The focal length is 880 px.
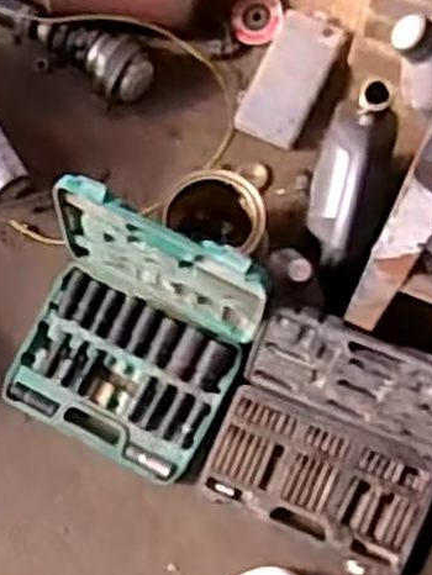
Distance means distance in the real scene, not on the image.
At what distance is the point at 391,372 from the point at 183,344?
1.055 ft

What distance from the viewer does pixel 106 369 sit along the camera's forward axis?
1.392 meters

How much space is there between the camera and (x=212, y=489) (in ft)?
4.412

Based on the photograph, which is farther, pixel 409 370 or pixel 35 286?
pixel 35 286

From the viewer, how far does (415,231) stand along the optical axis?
34.83 inches

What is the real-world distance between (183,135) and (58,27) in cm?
26.2

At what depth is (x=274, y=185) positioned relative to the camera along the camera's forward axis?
1.485 meters

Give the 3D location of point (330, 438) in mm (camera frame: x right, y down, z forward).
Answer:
(175, 232, 1357)

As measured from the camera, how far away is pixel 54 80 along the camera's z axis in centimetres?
155.8

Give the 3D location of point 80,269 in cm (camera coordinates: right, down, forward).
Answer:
(-21.5, -2.8, 141.2)

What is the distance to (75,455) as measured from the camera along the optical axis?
136.8 cm

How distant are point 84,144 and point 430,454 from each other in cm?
75.9

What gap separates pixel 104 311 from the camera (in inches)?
55.30

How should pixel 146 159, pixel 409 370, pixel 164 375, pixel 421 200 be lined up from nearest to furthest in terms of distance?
pixel 421 200
pixel 409 370
pixel 164 375
pixel 146 159

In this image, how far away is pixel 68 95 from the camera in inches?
61.19

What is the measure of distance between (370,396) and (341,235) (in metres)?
0.258

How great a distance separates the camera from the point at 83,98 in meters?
1.550

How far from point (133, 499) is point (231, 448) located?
0.173 metres

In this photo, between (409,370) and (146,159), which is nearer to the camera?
(409,370)

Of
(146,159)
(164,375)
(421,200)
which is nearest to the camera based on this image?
(421,200)

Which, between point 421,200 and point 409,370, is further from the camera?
point 409,370

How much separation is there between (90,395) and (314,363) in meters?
0.356

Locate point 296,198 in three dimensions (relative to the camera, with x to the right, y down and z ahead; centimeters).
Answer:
(12.8, -13.9, 148.2)
